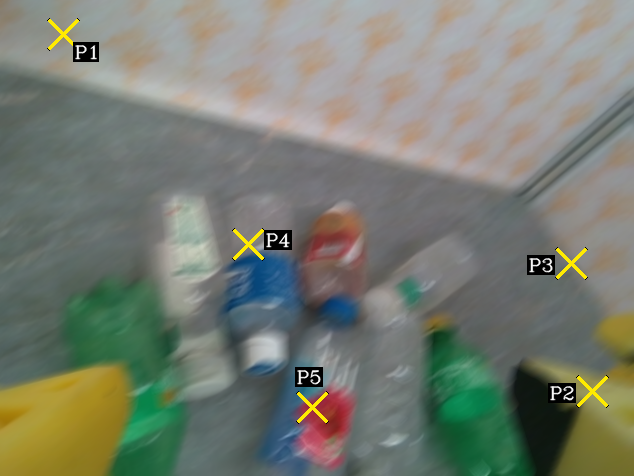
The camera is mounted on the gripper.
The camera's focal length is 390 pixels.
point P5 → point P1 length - 47.4 cm
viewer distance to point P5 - 27.0 cm
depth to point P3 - 74.4 cm
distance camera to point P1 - 43.4 cm
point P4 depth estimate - 33.2 cm
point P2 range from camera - 7.3 cm
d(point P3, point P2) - 80.5 cm
